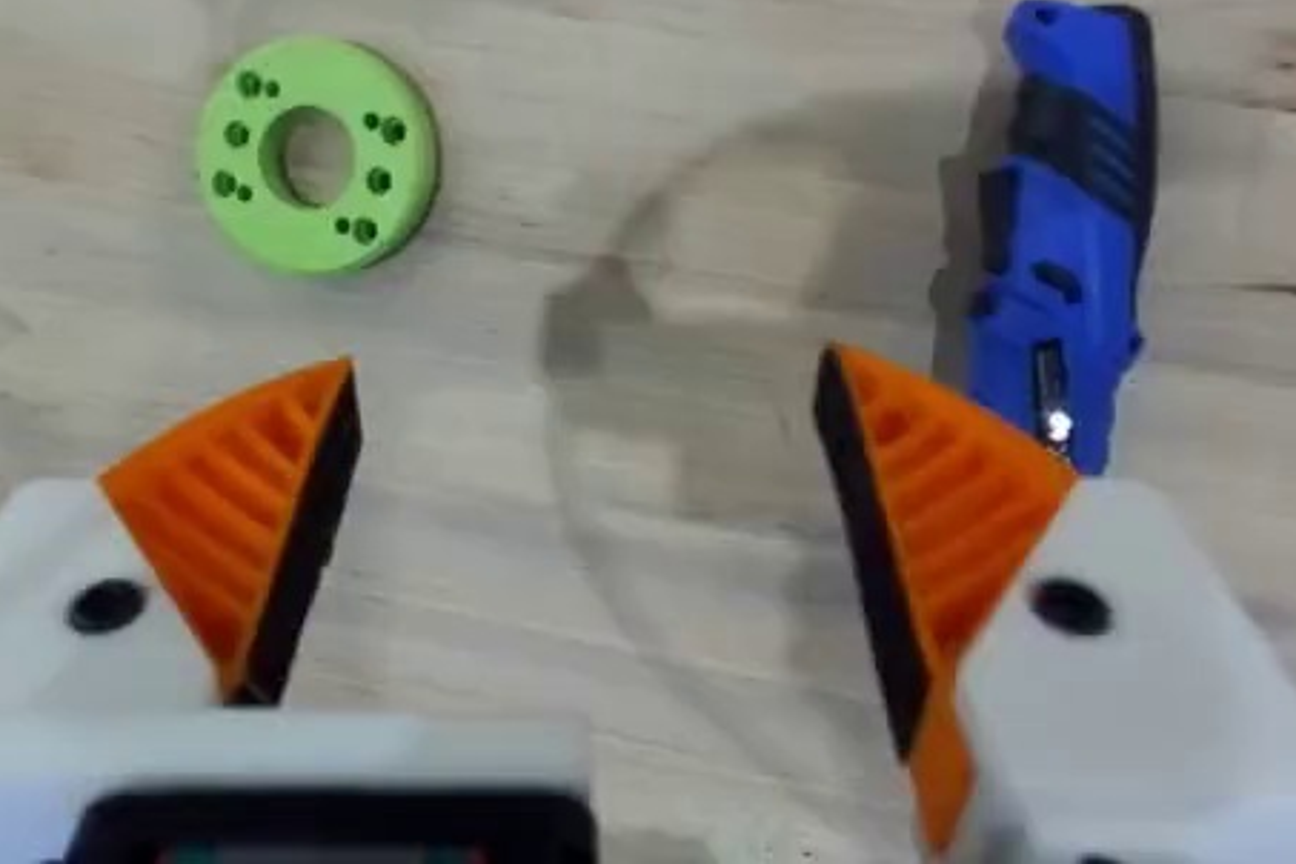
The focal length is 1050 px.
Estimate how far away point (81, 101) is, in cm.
42.4
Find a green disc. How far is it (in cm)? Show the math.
Position in the image: (298, 75)
Edge pixels: (198, 155), (436, 155)
Span in the image = 436 - 198 = 238 px
Physical span ≈ 9.2 cm
Distance from the camera = focal length × physical span / span in the image = 1050 × 9.2 / 238 = 40.6 cm
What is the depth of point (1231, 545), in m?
0.378
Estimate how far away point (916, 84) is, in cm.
37.7
